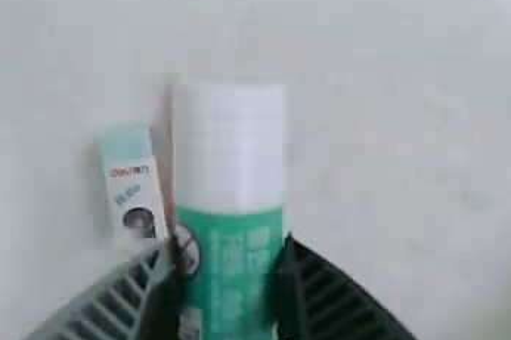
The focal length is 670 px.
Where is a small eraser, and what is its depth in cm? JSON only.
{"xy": [126, 181], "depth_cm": 21.0}
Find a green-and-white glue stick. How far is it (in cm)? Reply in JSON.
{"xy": [228, 290], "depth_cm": 12.7}
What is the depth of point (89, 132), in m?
0.21
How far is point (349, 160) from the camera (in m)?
0.21
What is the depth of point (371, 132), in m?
0.21
